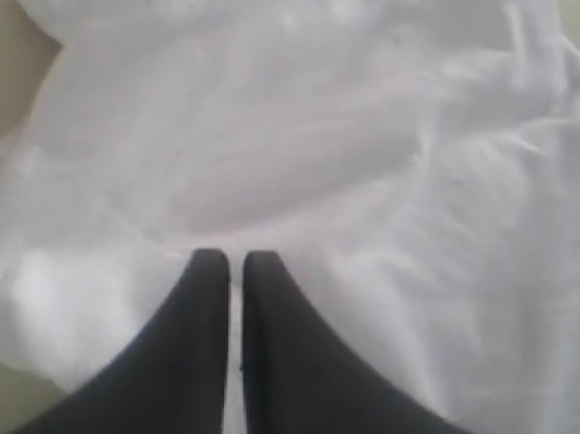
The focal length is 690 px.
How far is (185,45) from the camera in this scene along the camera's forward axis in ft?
0.71

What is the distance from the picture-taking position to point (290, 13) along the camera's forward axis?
23.3 cm

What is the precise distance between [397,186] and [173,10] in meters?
0.10

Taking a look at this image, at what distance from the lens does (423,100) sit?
0.834ft

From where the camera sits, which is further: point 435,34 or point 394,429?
point 435,34

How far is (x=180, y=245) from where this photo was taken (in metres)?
0.21

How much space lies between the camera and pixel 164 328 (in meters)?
0.10

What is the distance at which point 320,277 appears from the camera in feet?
0.76

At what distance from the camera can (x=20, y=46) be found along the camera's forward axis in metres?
0.21

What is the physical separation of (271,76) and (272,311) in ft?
0.46

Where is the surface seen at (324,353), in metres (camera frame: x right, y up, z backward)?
(0.004, -0.017, -0.091)

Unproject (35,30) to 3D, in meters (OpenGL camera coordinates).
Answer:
(-0.082, 0.060, -0.215)

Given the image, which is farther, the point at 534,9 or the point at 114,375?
the point at 534,9

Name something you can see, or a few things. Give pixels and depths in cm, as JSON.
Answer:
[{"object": "T-shirt", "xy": [339, 114], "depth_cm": 24.0}]

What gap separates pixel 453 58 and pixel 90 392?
218 millimetres

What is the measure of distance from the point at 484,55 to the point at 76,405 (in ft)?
0.75

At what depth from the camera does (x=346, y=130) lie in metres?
0.24

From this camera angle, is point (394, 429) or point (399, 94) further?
point (399, 94)
